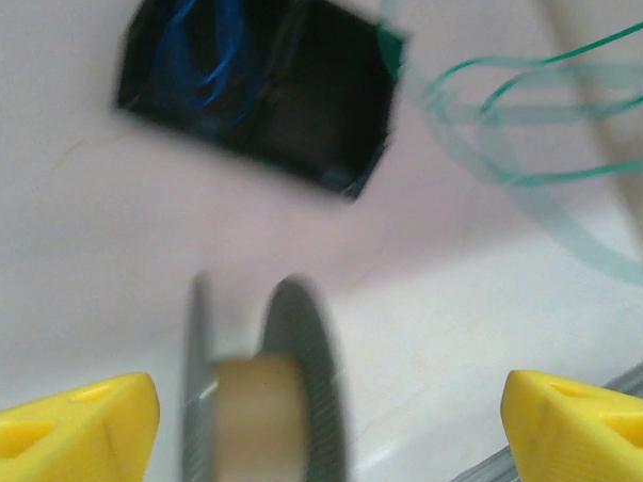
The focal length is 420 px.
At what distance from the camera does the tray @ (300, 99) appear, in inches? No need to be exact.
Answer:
18 inches
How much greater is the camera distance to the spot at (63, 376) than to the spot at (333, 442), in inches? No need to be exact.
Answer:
4 inches
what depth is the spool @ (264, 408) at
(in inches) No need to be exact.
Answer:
9 inches
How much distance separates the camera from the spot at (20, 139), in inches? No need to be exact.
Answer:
14 inches
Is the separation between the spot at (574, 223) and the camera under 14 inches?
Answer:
No
